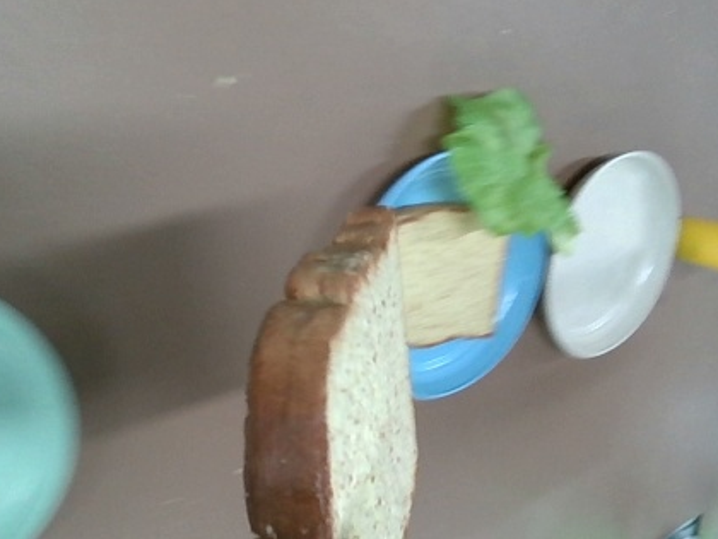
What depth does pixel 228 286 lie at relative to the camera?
0.42m

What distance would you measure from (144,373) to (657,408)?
25.64 inches

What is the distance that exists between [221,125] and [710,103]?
21.29 inches

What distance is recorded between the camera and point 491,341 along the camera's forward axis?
0.57 meters

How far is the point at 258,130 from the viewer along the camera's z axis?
41.4 centimetres

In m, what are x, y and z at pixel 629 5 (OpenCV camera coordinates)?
(0.232, -0.224, 0.587)

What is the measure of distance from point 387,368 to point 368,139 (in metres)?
0.30

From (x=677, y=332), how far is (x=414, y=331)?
0.45 metres

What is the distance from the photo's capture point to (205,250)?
1.348 ft

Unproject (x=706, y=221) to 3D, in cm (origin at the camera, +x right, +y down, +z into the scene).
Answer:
(37.7, -5.1, 72.5)

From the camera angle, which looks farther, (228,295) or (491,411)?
(491,411)

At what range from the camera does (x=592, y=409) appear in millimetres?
717

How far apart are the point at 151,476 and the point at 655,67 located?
56.0 cm

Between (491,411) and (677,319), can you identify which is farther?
(677,319)

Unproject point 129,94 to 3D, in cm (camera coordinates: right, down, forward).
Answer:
(-12.4, -9.3, 36.4)

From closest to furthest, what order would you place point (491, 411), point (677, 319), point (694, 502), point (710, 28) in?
point (491, 411)
point (710, 28)
point (677, 319)
point (694, 502)

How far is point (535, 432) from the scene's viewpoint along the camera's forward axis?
66.6 centimetres

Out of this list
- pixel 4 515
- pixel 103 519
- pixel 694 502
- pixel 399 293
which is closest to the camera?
pixel 399 293

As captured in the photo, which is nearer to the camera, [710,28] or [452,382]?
[452,382]

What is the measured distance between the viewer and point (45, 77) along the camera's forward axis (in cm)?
33.9

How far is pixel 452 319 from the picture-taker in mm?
496

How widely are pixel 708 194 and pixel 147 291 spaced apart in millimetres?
627

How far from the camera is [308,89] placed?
0.43m
